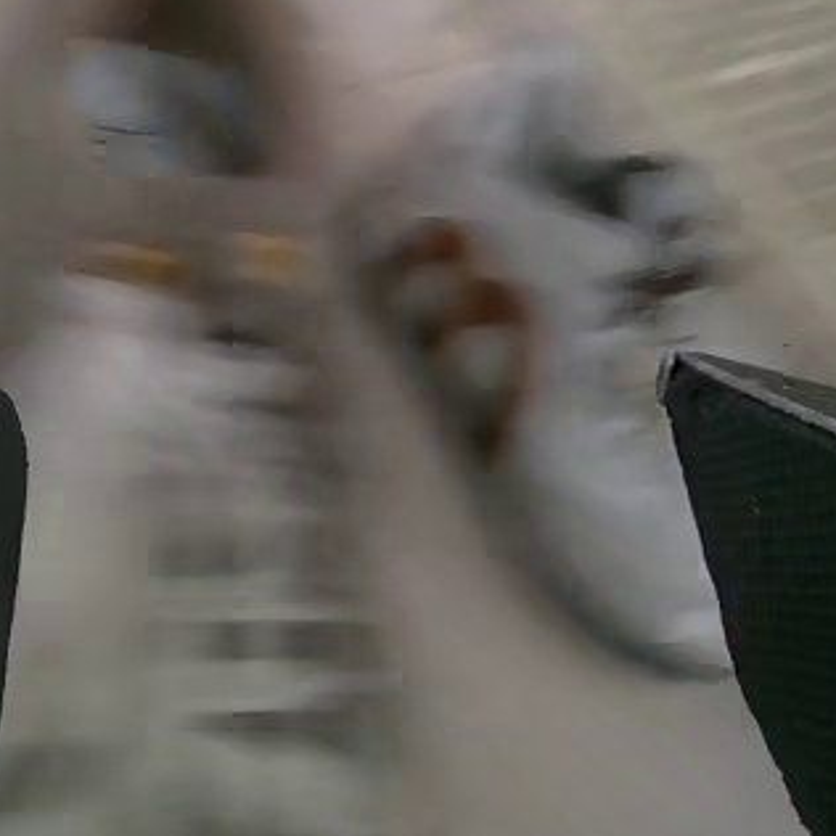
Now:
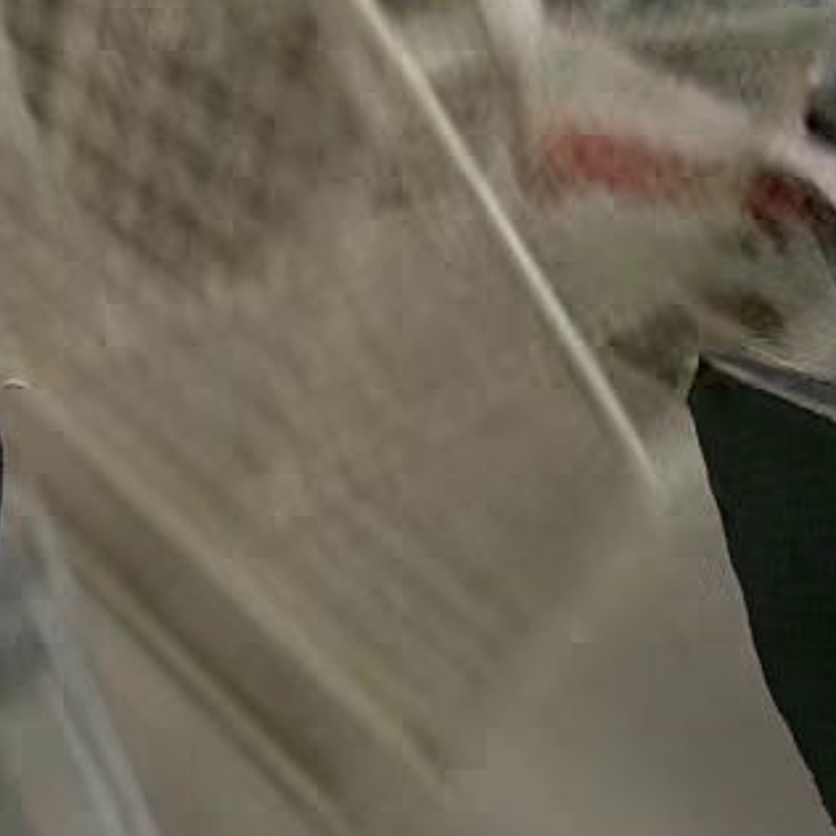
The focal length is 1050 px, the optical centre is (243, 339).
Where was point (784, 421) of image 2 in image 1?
on the gripper
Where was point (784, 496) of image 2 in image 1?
on the gripper
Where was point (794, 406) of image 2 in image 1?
on the gripper
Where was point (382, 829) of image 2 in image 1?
out of view
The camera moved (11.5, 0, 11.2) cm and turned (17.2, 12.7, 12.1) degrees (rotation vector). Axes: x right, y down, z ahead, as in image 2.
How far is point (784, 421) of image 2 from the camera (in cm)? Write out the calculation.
Same point in image 1: it moves with the camera, so can't triangulate
Depth ≈ 8.4 cm
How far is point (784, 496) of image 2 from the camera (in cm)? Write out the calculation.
Same point in image 1: it moves with the camera, so can't triangulate
Depth ≈ 8.4 cm
